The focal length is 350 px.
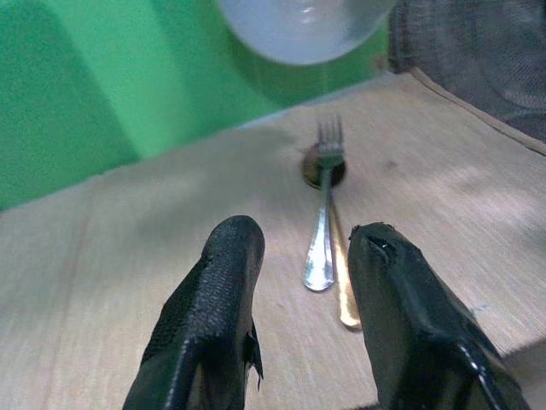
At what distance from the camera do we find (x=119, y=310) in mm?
250

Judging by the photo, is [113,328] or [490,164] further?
[490,164]

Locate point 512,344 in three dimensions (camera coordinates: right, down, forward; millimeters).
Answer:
(119, 70, 173)

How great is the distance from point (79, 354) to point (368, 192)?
9.35 inches

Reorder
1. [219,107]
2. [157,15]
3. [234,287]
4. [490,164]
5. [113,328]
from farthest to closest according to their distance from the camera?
1. [219,107]
2. [157,15]
3. [490,164]
4. [113,328]
5. [234,287]

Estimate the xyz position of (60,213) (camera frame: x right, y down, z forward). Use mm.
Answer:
(-227, 8, 363)

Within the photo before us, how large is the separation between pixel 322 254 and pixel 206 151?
0.651 ft

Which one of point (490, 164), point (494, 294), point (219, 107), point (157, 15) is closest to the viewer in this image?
point (494, 294)

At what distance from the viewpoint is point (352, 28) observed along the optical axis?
342 millimetres

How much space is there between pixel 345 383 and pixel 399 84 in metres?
0.338

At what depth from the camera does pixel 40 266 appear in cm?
30.8

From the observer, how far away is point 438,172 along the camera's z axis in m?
0.277

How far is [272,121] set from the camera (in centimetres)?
39.3

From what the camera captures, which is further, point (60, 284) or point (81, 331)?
point (60, 284)

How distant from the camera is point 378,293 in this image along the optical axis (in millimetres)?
76

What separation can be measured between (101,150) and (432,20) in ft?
1.432

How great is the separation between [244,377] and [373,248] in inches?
1.62

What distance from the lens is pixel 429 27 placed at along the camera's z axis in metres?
0.447

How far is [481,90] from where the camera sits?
502 millimetres

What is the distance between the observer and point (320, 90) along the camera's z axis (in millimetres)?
409

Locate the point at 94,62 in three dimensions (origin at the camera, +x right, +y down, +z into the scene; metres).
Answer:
(-0.174, -0.137, 0.328)

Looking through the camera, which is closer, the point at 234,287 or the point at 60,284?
the point at 234,287

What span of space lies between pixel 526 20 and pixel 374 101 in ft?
0.850
